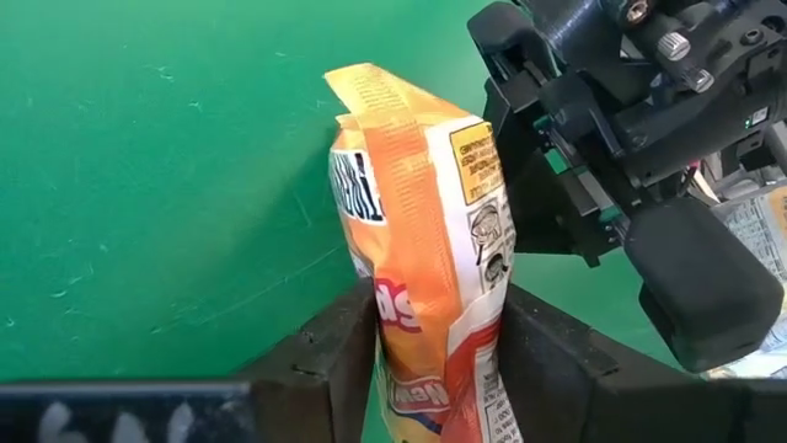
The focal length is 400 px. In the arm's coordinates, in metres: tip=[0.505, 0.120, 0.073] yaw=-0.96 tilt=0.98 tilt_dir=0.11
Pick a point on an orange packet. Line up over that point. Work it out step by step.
Orange packet: pixel (418, 222)
Spot straight below the gripper: (433, 295)
Error right in the picture ≈ -0.025 m
Error up in the picture ≈ 0.005 m
Picture right, in the arm's axes = (cos(yaw), sin(yaw)) = (cos(-0.96), sin(-0.96)) = (0.574, -0.819)
Picture up, in the arm's axes = (-sin(yaw), cos(yaw)) = (0.819, 0.574)
Move = error right × picture right + error up × picture up = -0.025 × (0.574, -0.819) + 0.005 × (0.819, 0.574) = (-0.010, 0.023) m
Goal = tip + move = (0.505, 0.120) + (-0.010, 0.023) = (0.495, 0.143) m
Length of the move = √((-0.010)² + 0.023²) = 0.025 m
Lined up already (within 0.02 m)? 0.025 ≥ 0.02, so no
